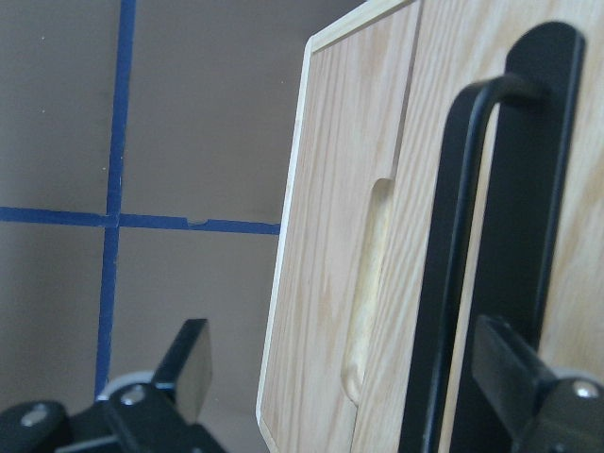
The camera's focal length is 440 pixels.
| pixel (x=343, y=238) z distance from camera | 269 millimeters |
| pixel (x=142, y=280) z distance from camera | 343 millimeters |
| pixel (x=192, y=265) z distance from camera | 355 millimeters |
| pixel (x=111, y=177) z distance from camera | 324 millimeters |
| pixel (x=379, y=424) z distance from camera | 214 millimeters |
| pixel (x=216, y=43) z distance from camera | 335 millimeters |
